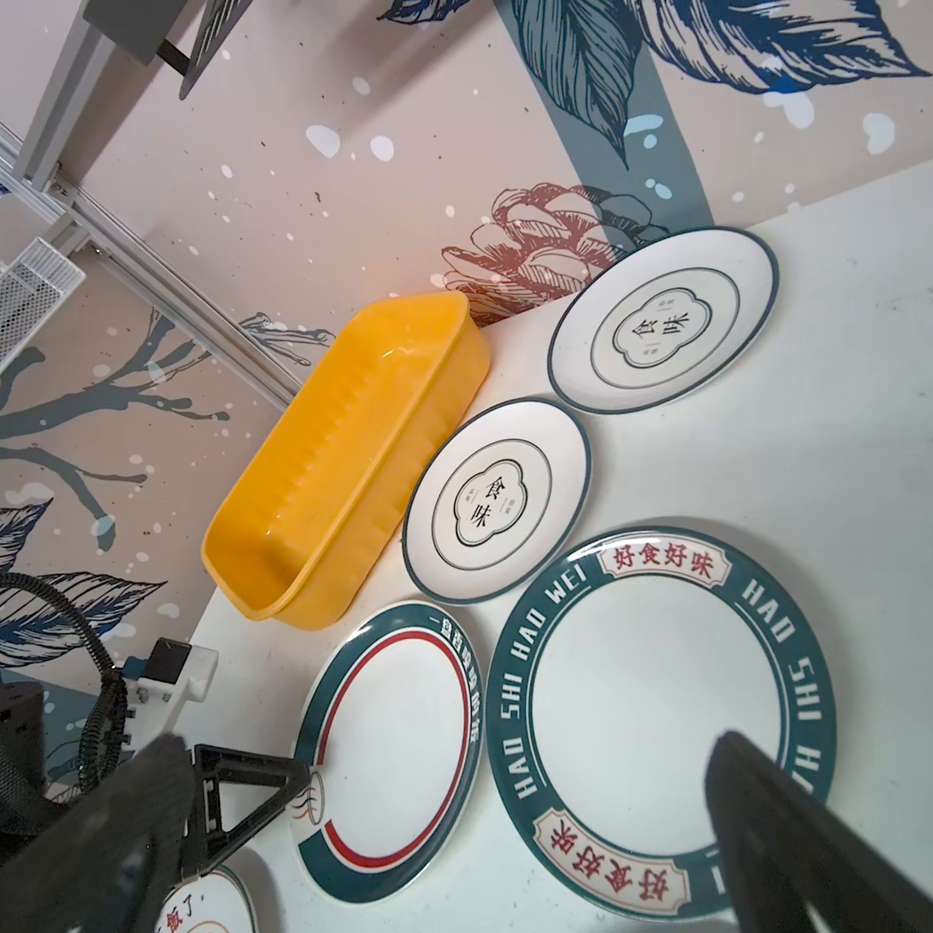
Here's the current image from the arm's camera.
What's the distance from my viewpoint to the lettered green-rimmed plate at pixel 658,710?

approx. 27.7 cm

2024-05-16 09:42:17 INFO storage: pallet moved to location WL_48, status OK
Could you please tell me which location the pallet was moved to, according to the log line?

WL_48

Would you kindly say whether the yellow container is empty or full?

The yellow container is empty.

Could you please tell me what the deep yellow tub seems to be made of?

Plastic, it seems

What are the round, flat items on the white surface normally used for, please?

Serving food

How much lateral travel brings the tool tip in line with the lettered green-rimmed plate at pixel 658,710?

11.3 cm to the right

